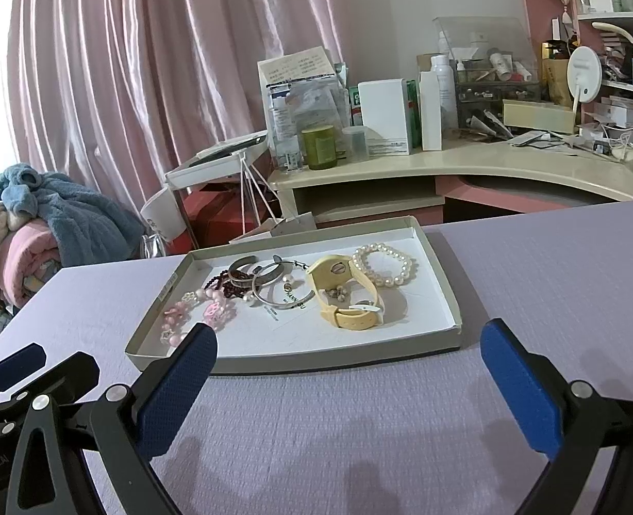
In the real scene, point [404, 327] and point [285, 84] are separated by 28.2 in, point to point.
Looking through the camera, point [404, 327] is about 10.1 in away.
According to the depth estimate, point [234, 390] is 9.3 in from the camera.
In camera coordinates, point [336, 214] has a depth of 28.9 in.
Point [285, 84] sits 29.1 in from the camera.
